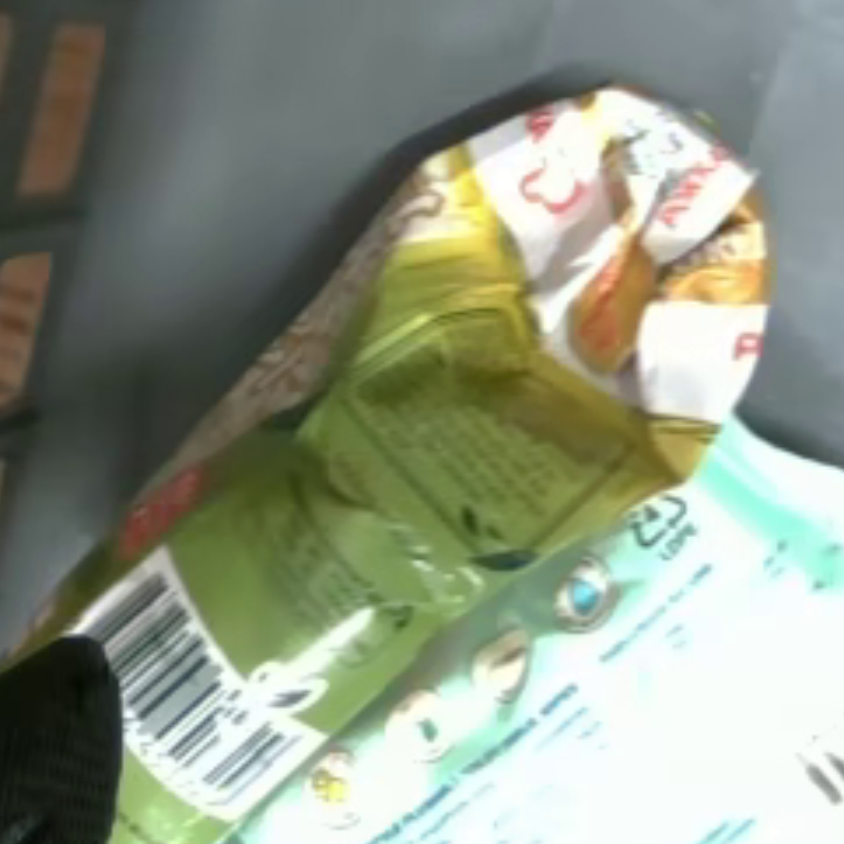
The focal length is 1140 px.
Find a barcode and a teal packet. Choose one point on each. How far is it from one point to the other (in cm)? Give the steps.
Barcode: pixel (215, 744), depth ≈ 15.4 cm
Teal packet: pixel (705, 733), depth ≈ 17.5 cm
Offset across the image ≈ 7.0 cm
Depth offset = 17.5 - 15.4 = 2.1 cm
Straight-line distance = √(offset across the image² + depth offset²) = √(7.0² + 2.1²) = 7.3 cm
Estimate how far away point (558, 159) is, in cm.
16.5
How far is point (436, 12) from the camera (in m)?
0.183
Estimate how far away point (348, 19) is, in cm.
18.4
